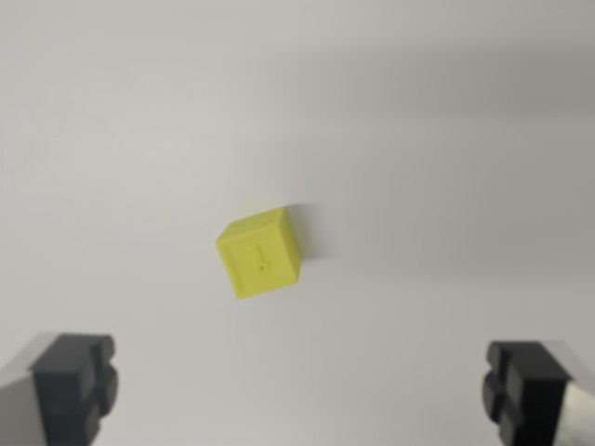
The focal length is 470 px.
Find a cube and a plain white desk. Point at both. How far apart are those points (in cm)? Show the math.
Cube: at (260, 259), depth ≈ 38.4 cm
Plain white desk: at (446, 139), depth ≈ 39.9 cm
Offset in the image plane ≈ 18.5 cm
Depth offset = 39.9 - 38.4 = 1.5 cm
Straight-line distance = √(offset in the image plane² + depth offset²) = √(18.5² + 1.5²) = 18.6 cm
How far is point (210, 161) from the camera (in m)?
0.41
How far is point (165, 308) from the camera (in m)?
0.45
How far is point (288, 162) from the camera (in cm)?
40.9
